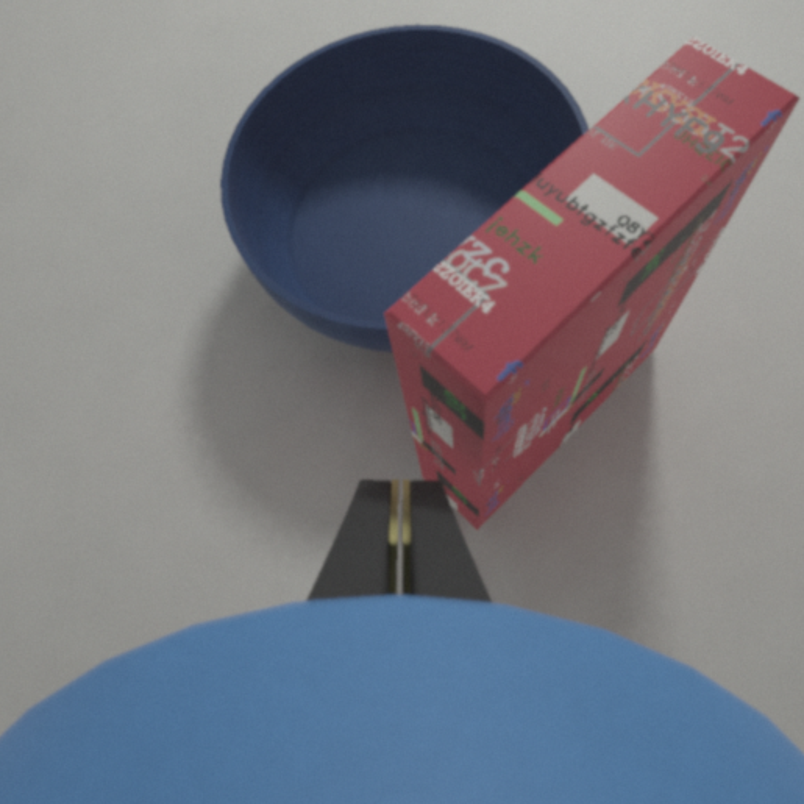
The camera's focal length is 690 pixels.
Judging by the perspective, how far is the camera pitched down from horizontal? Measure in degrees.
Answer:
~68 degrees
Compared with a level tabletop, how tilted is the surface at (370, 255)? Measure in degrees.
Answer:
~0 degrees
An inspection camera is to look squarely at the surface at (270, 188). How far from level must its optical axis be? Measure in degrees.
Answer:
~27 degrees
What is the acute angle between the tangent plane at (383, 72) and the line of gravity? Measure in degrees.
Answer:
~12 degrees
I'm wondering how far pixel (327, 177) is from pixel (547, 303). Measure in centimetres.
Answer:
~16 cm
